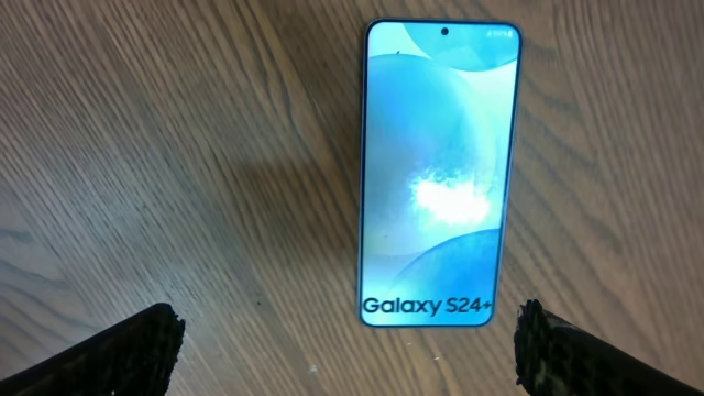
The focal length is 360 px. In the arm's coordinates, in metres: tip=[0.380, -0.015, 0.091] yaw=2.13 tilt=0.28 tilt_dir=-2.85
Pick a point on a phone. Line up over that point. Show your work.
Phone: at (441, 64)
Where the gripper would land: (337, 226)
Offset right in the image ≈ 0.048 m
Offset up in the image ≈ 0.083 m
Image right, in the arm's axes = (cos(yaw), sin(yaw)) = (cos(2.13), sin(2.13)) = (-0.531, 0.848)
Image up, in the arm's axes = (-sin(yaw), cos(yaw)) = (-0.848, -0.531)
Move = offset right × image right + offset up × image up = 0.048 × (-0.531, 0.848) + 0.083 × (-0.848, -0.531) = (-0.096, -0.003) m
New position = tip + move = (0.380, -0.015) + (-0.096, -0.003) = (0.284, -0.018) m
Length of the move = √((-0.096)² + (-0.003)²) = 0.096 m
Lined up already (within 0.02 m)? 0.096 ≥ 0.02, so no
